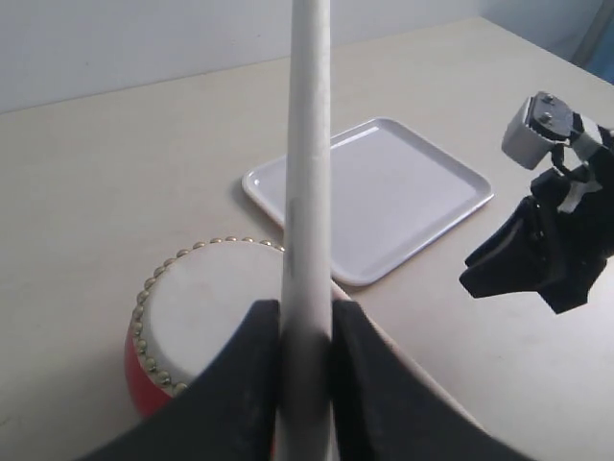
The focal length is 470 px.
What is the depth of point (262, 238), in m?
0.48
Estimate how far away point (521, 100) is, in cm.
75.7
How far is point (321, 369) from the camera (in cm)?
10.3
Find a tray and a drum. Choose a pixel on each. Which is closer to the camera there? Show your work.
Tray: pixel (401, 192), depth ≈ 55.5 cm
Drum: pixel (195, 302), depth ≈ 28.7 cm
Compare the depths: 28.7 < 55.5
Answer: drum
